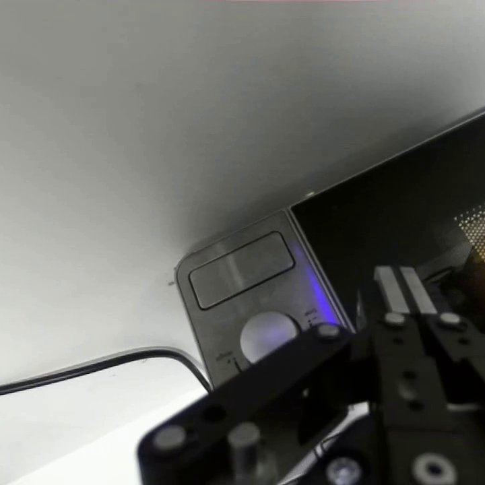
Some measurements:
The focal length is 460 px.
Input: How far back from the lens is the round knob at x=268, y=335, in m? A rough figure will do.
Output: Approximately 0.24 m.
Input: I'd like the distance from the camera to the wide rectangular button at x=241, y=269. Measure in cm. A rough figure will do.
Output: Approximately 27 cm.
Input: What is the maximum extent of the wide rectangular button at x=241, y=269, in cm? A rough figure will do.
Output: Approximately 6 cm.
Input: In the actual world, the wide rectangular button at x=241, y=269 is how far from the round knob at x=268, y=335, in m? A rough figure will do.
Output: Approximately 0.05 m.
